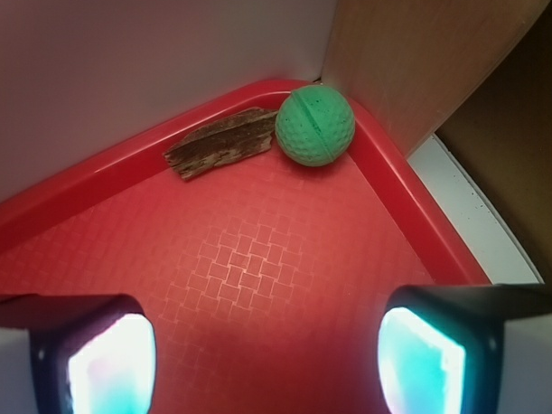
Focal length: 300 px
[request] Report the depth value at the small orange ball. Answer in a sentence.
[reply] I don't see any small orange ball in this image.
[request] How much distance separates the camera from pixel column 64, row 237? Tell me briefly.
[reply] Estimated at 0.153 metres.
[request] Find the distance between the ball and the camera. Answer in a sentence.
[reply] I'd estimate 0.140 metres.
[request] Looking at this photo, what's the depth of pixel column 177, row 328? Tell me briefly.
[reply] 0.141 metres or so.
